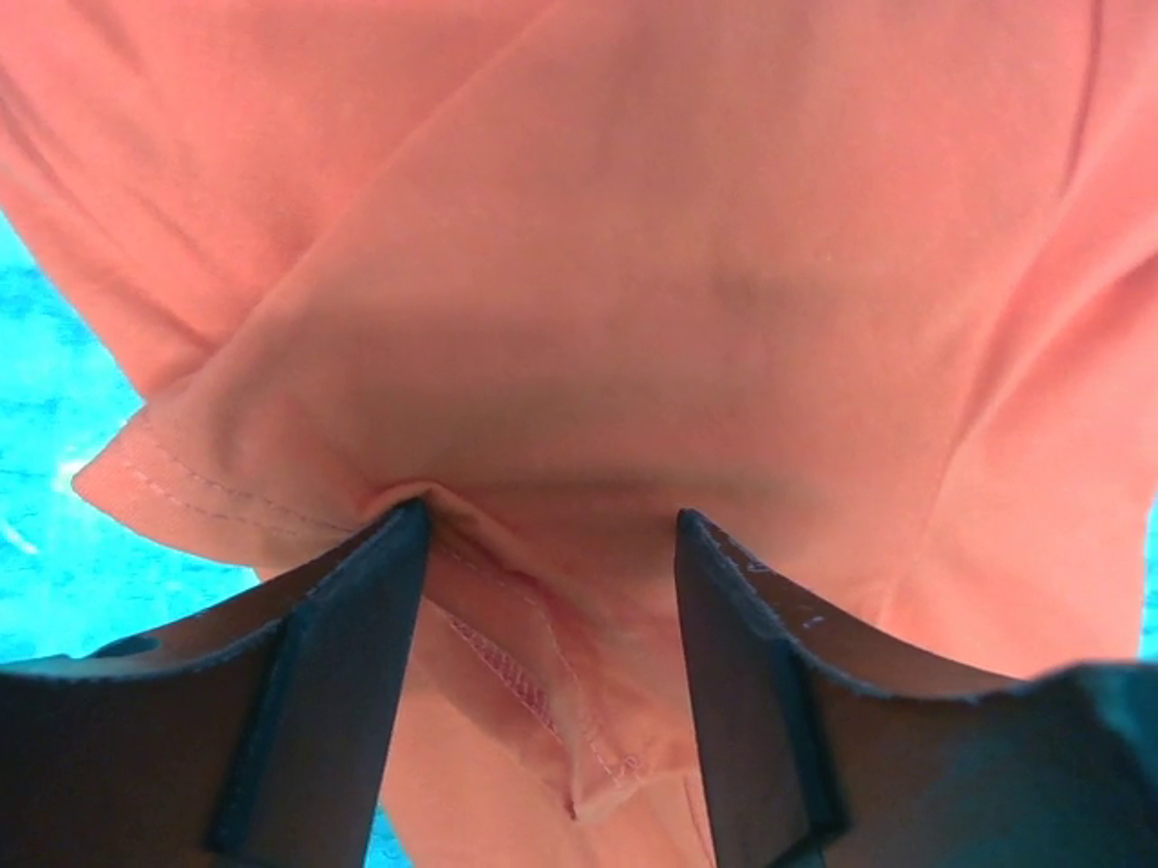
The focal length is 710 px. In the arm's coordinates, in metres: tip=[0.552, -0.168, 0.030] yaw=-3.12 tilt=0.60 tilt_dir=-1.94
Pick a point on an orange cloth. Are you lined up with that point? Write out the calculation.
Orange cloth: at (798, 270)
Going straight down, the gripper lands at: (540, 506)
Error right in the picture: about 0.054 m
Error up in the picture: about 0.051 m
Picture right, in the arm's axes = (cos(yaw), sin(yaw)) = (cos(-3.12), sin(-3.12)) = (-1.000, -0.022)
Picture up, in the arm's axes = (-sin(yaw), cos(yaw)) = (0.022, -1.000)
Move = error right * picture right + error up * picture up = 0.054 * (-1.000, -0.022) + 0.051 * (0.022, -1.000) = (-0.053, -0.052) m
Goal = tip + move = (0.552, -0.168) + (-0.053, -0.052) = (0.499, -0.220) m
Distance to move = sqrt((-0.053)^2 + (-0.052)^2) = 0.074 m
Lined up (within 0.02 m)? 0.074 >= 0.02, so no
